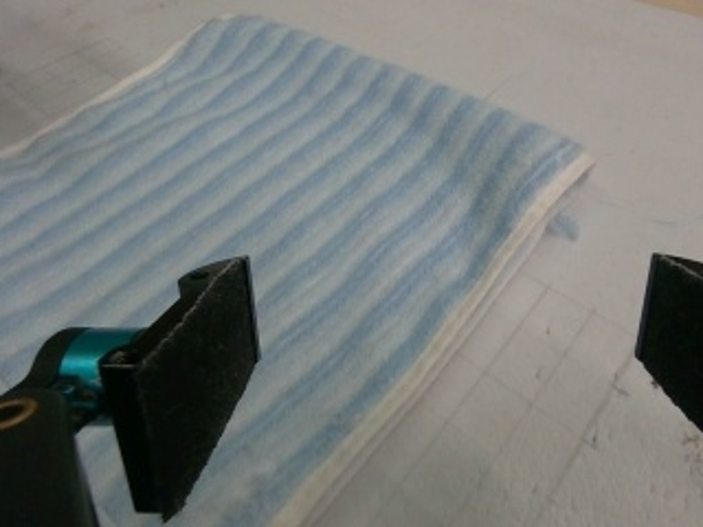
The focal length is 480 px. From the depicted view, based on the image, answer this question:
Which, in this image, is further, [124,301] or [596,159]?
[596,159]

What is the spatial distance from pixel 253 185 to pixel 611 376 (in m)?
0.183

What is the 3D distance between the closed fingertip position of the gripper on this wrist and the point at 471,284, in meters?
0.079

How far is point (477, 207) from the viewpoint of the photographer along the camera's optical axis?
8.39 inches

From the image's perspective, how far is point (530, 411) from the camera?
16.1 cm

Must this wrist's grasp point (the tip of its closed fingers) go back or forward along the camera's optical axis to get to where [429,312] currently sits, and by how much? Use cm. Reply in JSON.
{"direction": "forward", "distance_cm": 6.8}

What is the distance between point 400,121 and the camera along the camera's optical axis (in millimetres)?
261

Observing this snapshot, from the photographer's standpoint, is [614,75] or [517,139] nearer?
[517,139]

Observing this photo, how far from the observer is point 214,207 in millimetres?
238

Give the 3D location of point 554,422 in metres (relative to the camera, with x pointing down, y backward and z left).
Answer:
(0.055, -0.158, -0.070)

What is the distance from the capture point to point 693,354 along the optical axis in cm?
7.8

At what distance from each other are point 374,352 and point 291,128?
0.488 feet

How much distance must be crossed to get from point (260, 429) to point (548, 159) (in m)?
0.160

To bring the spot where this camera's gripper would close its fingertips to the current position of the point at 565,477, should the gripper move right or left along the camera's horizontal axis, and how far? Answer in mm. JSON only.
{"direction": "right", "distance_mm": 49}

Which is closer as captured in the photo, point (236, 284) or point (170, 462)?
point (170, 462)

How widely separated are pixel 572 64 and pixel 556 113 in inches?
2.10

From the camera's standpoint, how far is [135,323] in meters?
0.200

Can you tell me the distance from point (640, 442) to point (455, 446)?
0.202 feet

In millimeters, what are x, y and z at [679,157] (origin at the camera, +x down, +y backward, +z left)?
(-54, -227, -167)

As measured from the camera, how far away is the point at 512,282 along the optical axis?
0.195 metres

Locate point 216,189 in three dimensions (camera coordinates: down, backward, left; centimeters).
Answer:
(-3.7, -24.6, 6.7)

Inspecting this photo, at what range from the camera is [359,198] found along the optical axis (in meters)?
0.233

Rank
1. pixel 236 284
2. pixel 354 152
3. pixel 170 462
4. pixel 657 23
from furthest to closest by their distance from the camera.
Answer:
pixel 657 23, pixel 354 152, pixel 236 284, pixel 170 462

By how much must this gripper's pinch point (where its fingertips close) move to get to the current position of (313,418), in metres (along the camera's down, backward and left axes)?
(0.048, -0.057, 0.033)

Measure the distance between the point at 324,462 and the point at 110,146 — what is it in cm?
21.4

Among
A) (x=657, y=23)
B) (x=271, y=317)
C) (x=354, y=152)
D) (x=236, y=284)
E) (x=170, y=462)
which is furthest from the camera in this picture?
(x=657, y=23)

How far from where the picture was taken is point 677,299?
82mm
